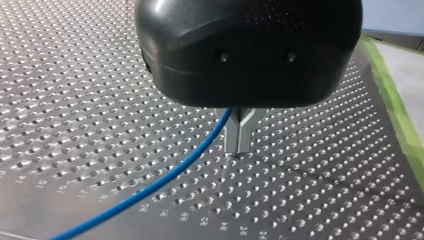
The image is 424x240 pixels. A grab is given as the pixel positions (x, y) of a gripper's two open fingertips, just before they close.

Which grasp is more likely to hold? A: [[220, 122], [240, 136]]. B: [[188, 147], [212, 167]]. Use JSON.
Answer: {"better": "B", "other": "misses"}

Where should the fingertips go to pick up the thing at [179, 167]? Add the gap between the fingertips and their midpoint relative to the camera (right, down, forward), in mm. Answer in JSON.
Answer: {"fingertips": [[146, 179], [165, 199]], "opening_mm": 31, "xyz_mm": [-61, 61, 310]}

